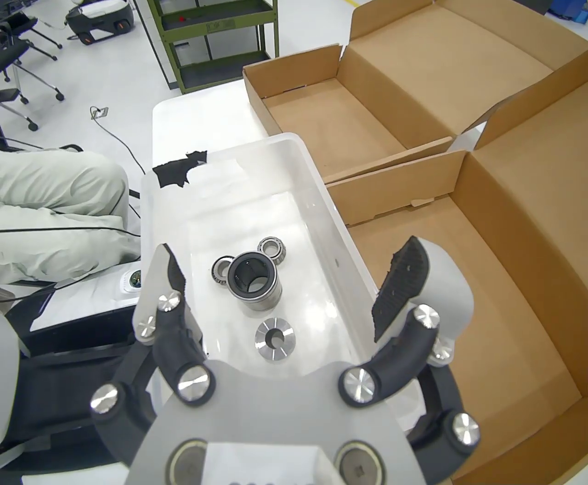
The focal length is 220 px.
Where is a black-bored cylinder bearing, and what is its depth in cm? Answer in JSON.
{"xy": [253, 280], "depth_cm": 25.4}
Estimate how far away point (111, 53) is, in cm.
201.8
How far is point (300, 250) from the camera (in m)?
0.299
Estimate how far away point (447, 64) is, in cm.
32.9
